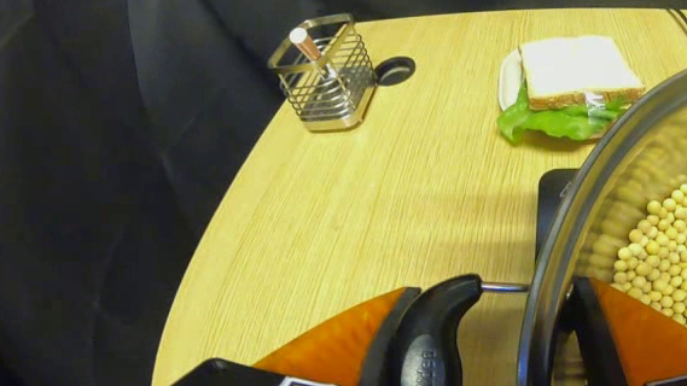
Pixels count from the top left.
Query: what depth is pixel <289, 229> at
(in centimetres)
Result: About 37.2 centimetres from the camera.
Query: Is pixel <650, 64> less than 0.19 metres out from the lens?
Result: No.
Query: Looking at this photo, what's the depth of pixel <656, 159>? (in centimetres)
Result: Around 12.5 centimetres.
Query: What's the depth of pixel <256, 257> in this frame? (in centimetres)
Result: The depth is 37.0 centimetres.
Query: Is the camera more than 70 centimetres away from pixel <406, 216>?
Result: No.
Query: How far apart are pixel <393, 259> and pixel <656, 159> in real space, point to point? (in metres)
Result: I get 0.221 metres.
